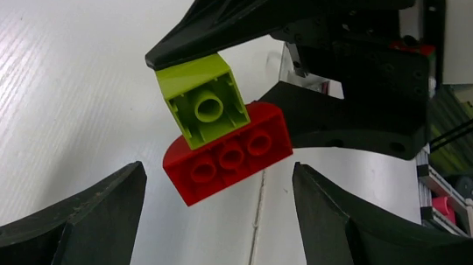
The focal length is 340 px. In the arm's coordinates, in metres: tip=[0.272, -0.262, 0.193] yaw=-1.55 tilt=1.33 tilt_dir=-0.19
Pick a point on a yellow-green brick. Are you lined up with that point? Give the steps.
Yellow-green brick: pixel (199, 88)
Going straight down, the gripper lands at: (179, 184)
Offset right in the image ≈ -0.009 m, after correcting for the viewing angle (in raw pixels, the point is right of the landing spot)
Offset up in the image ≈ 0.038 m
Image right, in the arm's axes = (cos(yaw), sin(yaw)) = (cos(-1.55), sin(-1.55)) = (0.021, -1.000)
Image up, in the arm's axes = (-sin(yaw), cos(yaw)) = (1.000, 0.021)
Move = offset right · image right + offset up · image up = -0.009 · (0.021, -1.000) + 0.038 · (1.000, 0.021) = (0.038, 0.010) m
Goal = tip + move = (0.272, -0.262) + (0.038, 0.010) = (0.310, -0.252) m
Length of the move = √(0.038² + 0.010²) = 0.039 m
Lined up (within 0.02 m)? 0.039 ≥ 0.02, so no
